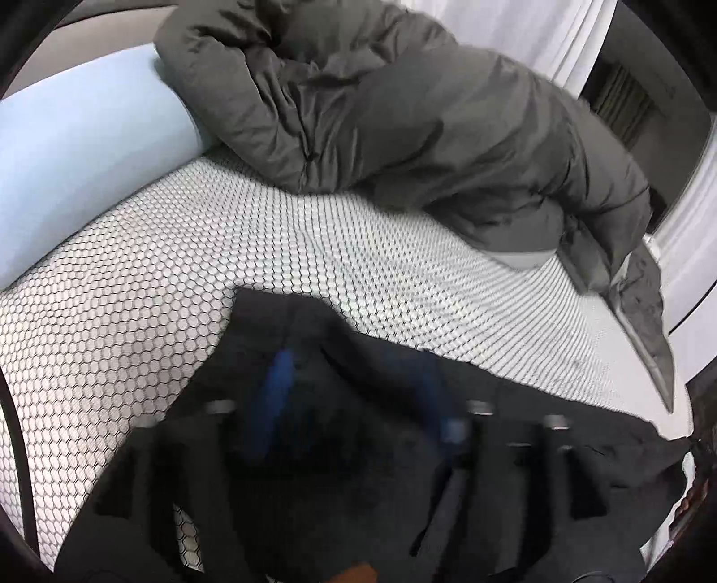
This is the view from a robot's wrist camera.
Operator: Which one's further back, the spot at column 408, row 254 or the mattress located at column 134, row 278?
Robot: The spot at column 408, row 254.
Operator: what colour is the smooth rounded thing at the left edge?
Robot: it's light blue.
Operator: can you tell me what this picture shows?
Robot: it's a wrist or gripper camera view of a bed with a honeycomb-patterned surface, a bunched-up dark grey duvet, a light blue rounded item on the left and some black fabric in front, with blurry gripper parts near the bottom.
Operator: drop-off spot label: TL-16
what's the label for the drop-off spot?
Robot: it's TL-16
Operator: Tell me the distance from the camera to the spot at column 522, row 301. Roughly is fine.
Robot: Approx. 314 millimeters.
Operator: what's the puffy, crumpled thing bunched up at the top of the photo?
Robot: it looks like a duvet or comforter.
Operator: Depth estimate for the spot at column 478, row 199, please. Roughly is fine.
Robot: Approx. 301 millimeters.
